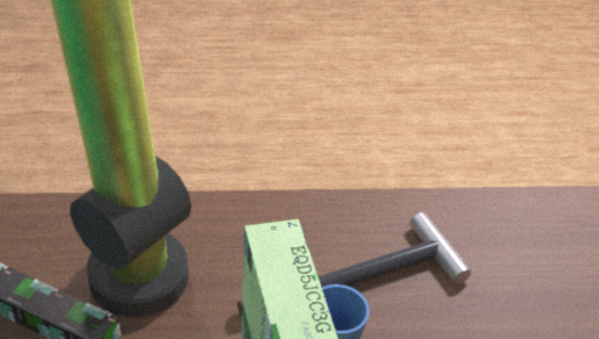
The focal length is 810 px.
**Let me know the depth of the box at 44,310.**
93.8 cm.

**Camera-to-surface at 100,131 range?**
82.8 cm.

**I'm trying to figure out if the hammer at 403,259 or the surface at 113,24 is closer to the camera. Which?**
The surface at 113,24.

**what depth is the surface at 20,152 at**
218.4 cm.

**depth of the surface at 299,281**
76.4 cm.

